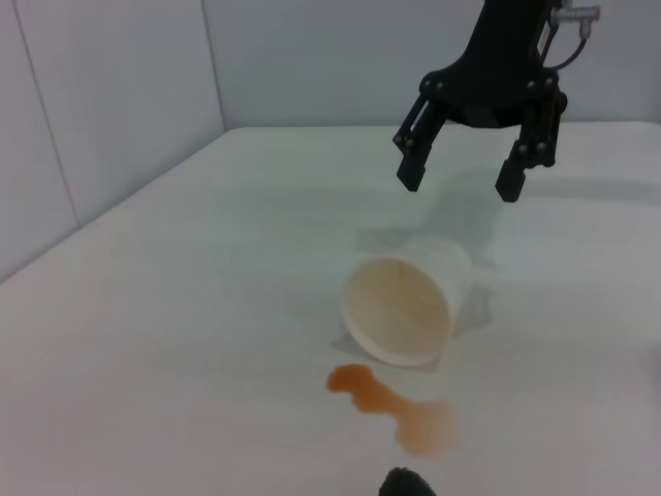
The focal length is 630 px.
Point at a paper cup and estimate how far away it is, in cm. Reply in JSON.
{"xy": [403, 299], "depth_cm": 43.1}
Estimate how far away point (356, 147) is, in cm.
82.4
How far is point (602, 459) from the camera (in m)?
0.316
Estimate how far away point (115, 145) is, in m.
0.689
